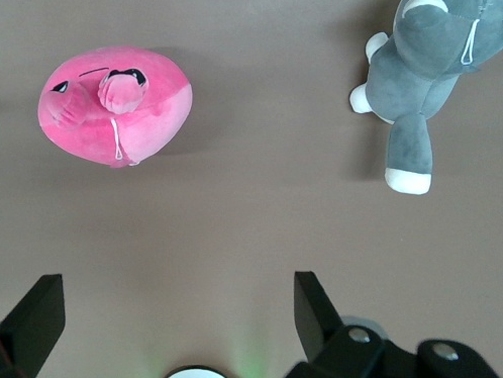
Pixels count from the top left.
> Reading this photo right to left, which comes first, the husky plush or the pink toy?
the husky plush
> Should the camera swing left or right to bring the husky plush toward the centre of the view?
right
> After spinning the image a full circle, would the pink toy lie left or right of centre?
left
